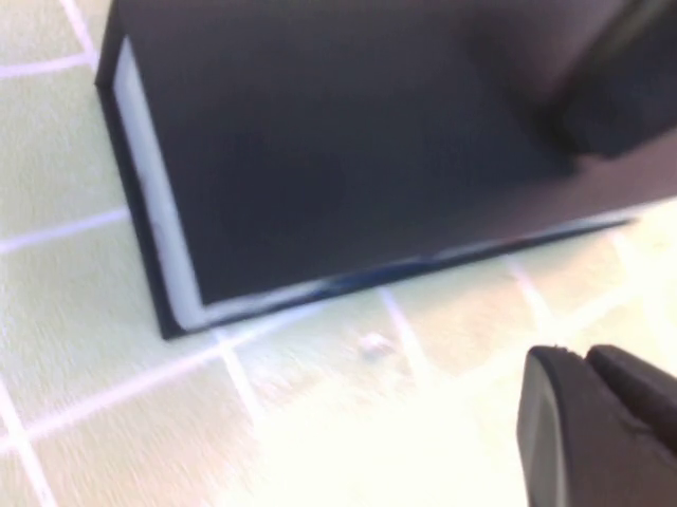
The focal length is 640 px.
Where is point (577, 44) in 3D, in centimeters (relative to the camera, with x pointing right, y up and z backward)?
(6.9, 6.2, -18.3)

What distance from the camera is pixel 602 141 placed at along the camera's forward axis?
16.7cm

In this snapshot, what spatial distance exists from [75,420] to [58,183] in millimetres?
57

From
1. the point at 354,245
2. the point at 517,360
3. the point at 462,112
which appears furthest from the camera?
the point at 517,360

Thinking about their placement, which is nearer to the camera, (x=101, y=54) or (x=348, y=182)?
(x=348, y=182)

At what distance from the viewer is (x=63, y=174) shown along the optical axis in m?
0.158

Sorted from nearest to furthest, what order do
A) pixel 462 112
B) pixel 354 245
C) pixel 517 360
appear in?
pixel 354 245 → pixel 462 112 → pixel 517 360

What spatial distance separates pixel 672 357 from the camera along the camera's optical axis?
216 mm

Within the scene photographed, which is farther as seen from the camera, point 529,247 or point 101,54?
point 529,247

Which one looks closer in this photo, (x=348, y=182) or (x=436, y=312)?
(x=348, y=182)

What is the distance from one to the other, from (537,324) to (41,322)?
134mm

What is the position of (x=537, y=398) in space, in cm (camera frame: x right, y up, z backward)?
(3.3, -2.2, -10.3)

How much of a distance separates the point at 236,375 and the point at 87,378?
3.4 centimetres

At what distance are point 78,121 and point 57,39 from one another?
2.3 centimetres

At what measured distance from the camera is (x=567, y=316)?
0.194 m

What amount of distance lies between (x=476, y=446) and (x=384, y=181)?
0.078 meters

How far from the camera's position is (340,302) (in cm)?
16.9

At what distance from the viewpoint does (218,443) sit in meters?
0.152

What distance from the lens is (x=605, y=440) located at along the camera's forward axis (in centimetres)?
8.1

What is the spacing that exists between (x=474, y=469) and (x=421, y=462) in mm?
15

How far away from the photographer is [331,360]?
6.38 inches

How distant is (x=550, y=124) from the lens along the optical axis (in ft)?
0.557

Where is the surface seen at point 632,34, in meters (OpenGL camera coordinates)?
(0.067, 0.051, -0.144)
